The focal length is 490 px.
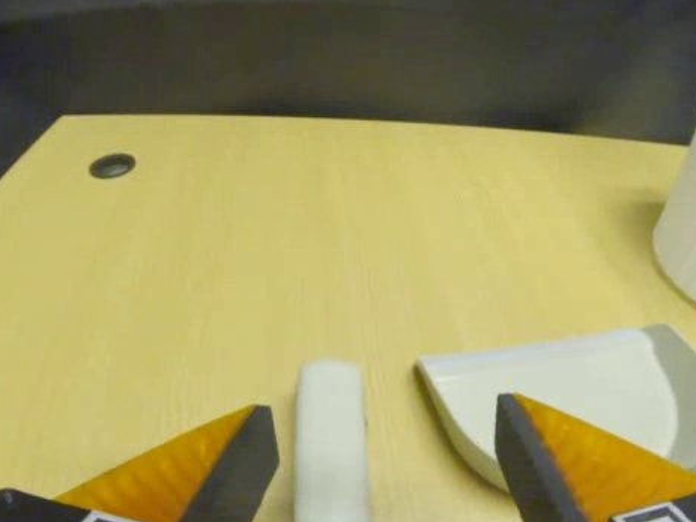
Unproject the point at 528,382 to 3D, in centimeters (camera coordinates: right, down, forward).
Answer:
(11.6, 9.4, 29.2)

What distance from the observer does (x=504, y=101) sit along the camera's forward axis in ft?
1.912

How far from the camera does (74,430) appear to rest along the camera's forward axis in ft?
0.790

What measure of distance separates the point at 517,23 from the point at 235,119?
0.387 meters

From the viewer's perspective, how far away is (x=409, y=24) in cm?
50.3

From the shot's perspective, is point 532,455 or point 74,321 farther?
point 74,321

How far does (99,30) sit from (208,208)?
33.9cm

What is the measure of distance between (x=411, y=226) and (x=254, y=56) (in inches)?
12.63

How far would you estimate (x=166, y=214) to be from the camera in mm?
406

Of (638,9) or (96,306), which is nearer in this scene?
(96,306)

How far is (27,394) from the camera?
252 mm

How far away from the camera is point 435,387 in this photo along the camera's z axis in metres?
0.280

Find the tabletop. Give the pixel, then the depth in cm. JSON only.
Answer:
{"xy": [50, 312], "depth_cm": 30.7}

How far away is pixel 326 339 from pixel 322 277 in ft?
0.204

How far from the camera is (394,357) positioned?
0.303 metres

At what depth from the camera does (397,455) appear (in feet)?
0.825

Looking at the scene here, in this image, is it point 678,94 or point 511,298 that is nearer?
point 511,298

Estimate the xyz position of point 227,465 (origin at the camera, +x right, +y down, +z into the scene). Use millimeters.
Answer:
(-32, 62, 114)
